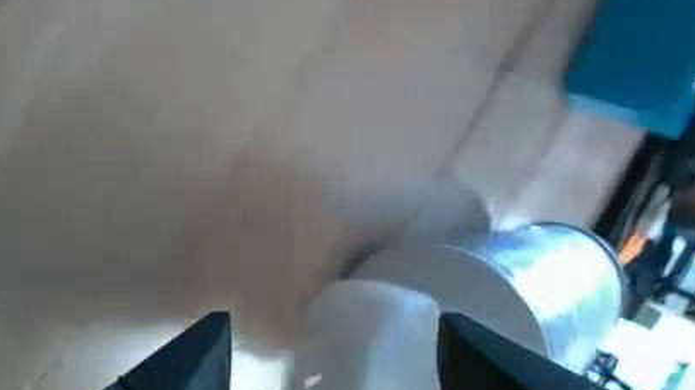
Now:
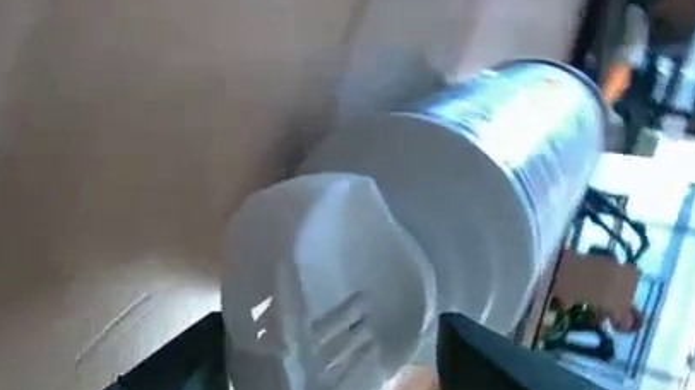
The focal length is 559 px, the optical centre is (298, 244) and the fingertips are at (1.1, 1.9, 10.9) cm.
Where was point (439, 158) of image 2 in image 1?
[483, 292]
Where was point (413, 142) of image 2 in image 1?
[463, 274]
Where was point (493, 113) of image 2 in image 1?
[532, 264]
